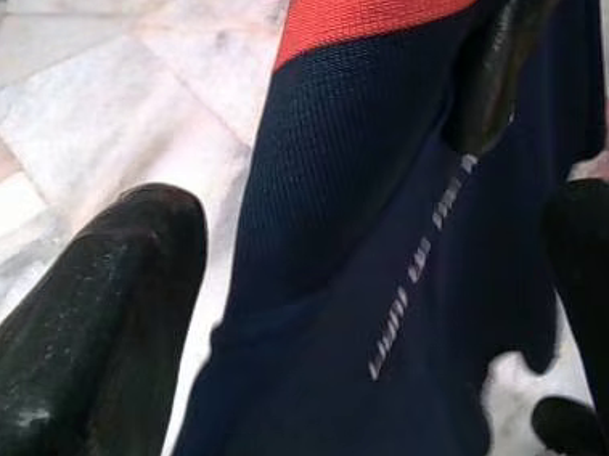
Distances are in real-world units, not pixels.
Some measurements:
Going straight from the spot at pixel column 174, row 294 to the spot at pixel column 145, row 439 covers 1.8 cm.
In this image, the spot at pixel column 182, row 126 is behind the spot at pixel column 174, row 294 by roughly 103.8 cm.
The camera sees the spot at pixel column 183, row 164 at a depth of 108.7 cm.
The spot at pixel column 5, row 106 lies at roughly 122.7 cm from the camera.
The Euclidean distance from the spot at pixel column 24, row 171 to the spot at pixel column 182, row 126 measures 28.7 cm.
